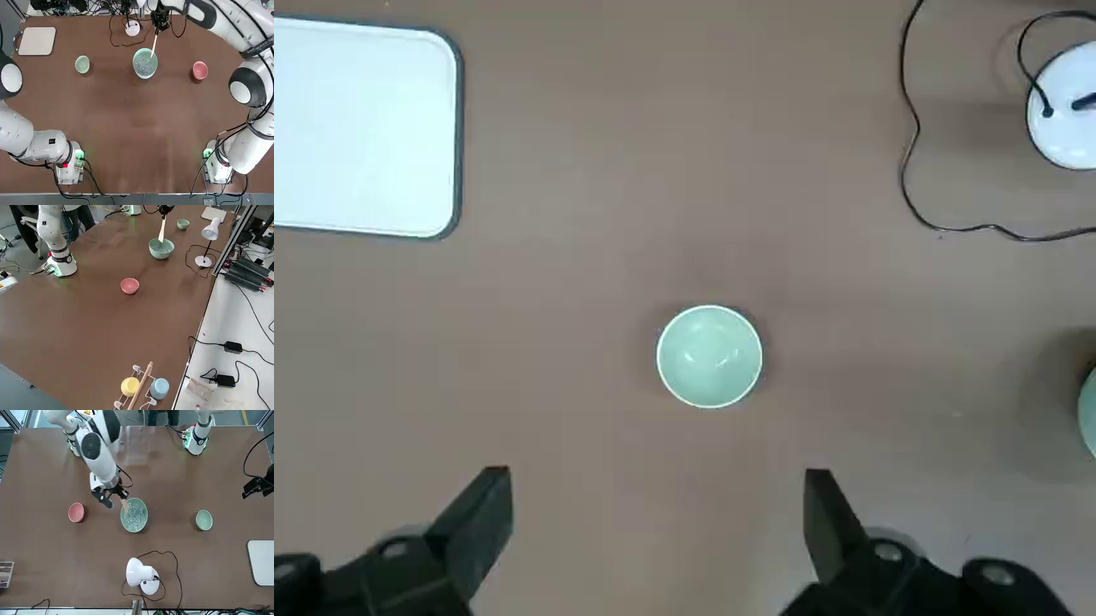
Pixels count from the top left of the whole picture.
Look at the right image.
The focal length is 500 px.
So how far away from us is the small green bowl @ x=710, y=355 in this picture (centimetres)? Answer: 61.8 centimeters
Find the real distance, not the image one, between the surface at x=796, y=371 and the small green bowl @ x=710, y=355. I need it in centimetres. Answer: 11.1 centimeters
distance from the surface at x=483, y=56 to the surface at x=699, y=128 (centimetres)? Answer: 27.0 centimeters
What's the distance from my viewpoint to the surface at x=514, y=498 (centimetres)? Answer: 65.8 centimeters
Looking at this photo, what's the depth of the surface at x=796, y=371 (centimetres)? Answer: 62.6 centimeters
Where along the depth axis is the surface at x=894, y=302, counting from the camera (centimetres)? Answer: 61.2 centimeters
How far back from the lens is the surface at x=448, y=149 (centimetres)? Answer: 59.7 centimeters
